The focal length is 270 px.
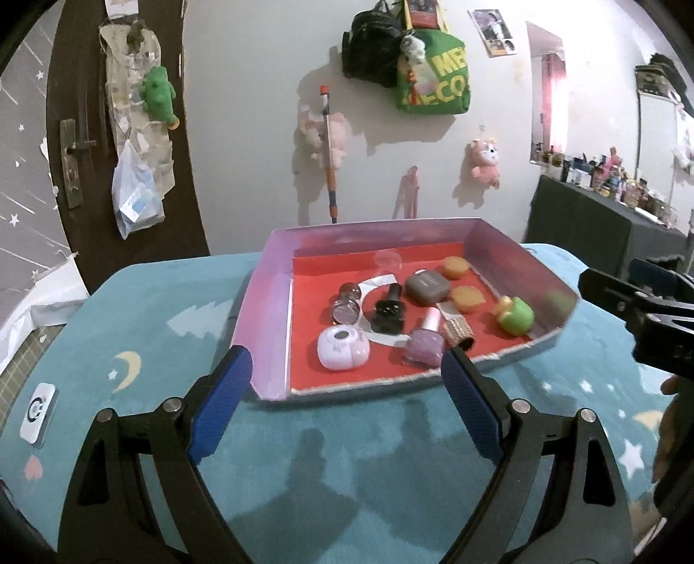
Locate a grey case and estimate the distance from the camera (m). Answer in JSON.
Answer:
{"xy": [427, 286], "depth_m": 0.311}

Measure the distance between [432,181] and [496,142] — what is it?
16.40 inches

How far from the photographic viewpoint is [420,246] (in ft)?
1.24

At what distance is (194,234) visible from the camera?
118.7 centimetres

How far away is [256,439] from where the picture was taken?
6.78 inches

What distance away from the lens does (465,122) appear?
1.02 meters

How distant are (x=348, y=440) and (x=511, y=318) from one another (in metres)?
0.20

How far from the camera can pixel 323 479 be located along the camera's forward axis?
146 millimetres

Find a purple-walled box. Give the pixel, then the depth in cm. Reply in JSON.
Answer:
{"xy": [269, 312], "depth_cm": 26.2}

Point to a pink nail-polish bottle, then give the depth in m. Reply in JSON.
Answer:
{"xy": [425, 347], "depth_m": 0.225}

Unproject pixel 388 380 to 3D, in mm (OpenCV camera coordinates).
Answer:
(31, 73, 176)

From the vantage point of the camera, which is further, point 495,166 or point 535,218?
point 535,218

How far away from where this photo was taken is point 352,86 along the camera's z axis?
94.9 centimetres

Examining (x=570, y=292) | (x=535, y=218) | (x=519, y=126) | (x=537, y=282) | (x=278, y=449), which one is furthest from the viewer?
(x=535, y=218)

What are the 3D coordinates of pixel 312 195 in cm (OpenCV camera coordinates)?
(-15.3, -38.2, 121.4)

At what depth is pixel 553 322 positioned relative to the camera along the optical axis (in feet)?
0.76

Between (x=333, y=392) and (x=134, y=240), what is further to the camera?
(x=134, y=240)

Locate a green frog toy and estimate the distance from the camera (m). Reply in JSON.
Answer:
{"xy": [516, 314], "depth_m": 0.237}

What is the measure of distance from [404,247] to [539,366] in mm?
242

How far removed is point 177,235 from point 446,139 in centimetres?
130.9

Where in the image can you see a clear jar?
(347, 303)

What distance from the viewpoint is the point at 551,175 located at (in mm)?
1086

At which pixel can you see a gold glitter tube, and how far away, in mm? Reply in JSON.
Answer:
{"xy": [457, 334], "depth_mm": 234}
